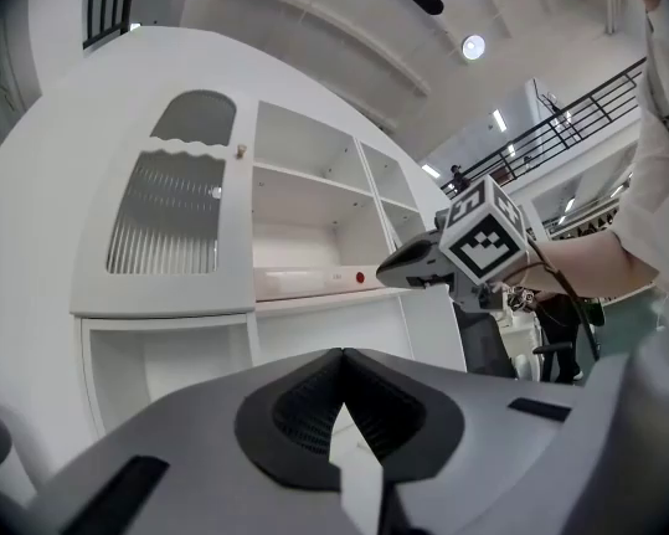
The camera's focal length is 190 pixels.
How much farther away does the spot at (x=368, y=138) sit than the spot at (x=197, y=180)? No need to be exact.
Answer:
about 95 centimeters
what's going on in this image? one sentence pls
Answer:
A gripper's view faces a white cabinet with its ribbed-glass door open, while a person at the right holds another gripper with a marker cube on it.
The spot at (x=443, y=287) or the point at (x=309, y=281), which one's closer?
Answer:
the point at (x=309, y=281)
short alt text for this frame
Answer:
Grippers in front of a white cabinet
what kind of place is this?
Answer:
Indoor workspace with an upper railing
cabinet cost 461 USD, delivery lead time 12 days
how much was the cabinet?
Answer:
461 USD
